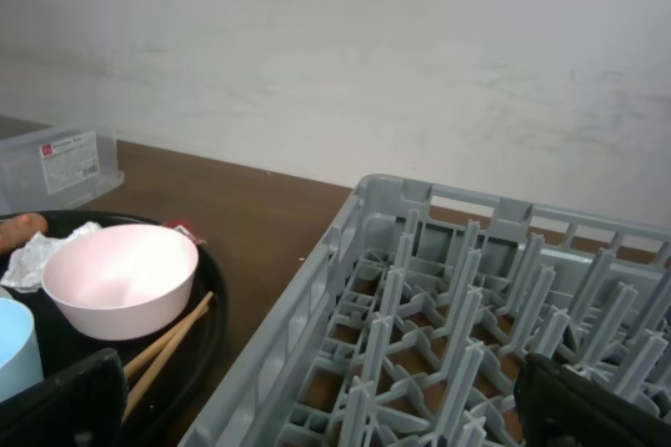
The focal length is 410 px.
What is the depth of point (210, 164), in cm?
69.8
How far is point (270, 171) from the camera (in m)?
0.690
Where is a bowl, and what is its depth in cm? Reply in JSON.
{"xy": [116, 279], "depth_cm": 37.8}
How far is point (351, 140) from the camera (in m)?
0.624
